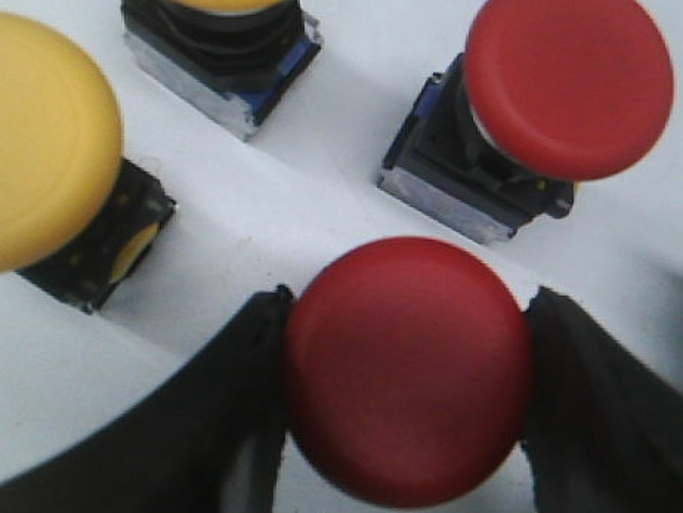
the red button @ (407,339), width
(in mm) 37
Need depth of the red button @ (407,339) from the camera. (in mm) 107
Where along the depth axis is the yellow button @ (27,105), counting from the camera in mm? 102
